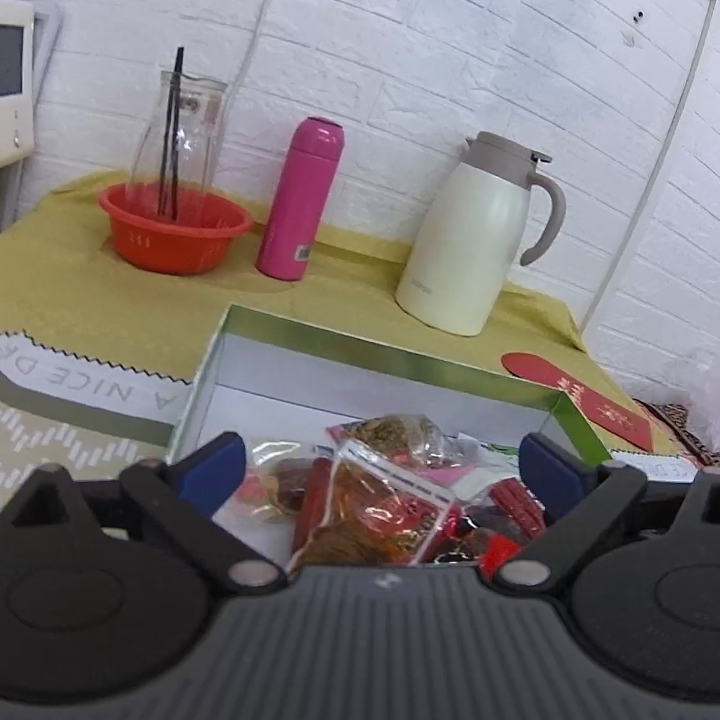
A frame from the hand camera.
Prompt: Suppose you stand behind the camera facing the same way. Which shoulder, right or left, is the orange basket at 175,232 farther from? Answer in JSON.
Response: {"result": "right"}

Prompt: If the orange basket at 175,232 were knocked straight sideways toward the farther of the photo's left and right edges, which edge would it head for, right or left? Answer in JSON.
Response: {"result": "right"}

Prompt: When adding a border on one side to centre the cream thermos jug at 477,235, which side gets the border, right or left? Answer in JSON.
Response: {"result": "right"}

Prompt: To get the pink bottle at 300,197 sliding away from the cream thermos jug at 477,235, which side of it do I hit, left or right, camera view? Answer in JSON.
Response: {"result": "right"}

